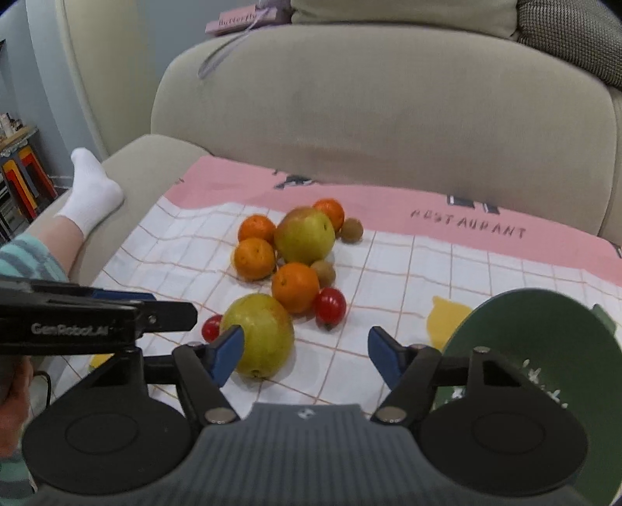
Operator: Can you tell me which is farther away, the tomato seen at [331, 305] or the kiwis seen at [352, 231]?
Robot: The farther one is the kiwis.
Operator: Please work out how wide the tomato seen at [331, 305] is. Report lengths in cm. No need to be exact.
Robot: Something like 3 cm.
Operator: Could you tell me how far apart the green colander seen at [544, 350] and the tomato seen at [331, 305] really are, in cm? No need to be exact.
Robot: My estimate is 20 cm.
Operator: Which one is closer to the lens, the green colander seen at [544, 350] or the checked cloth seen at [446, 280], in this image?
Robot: The green colander is closest.
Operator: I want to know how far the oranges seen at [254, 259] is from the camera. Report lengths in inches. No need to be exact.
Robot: Approximately 12 in.
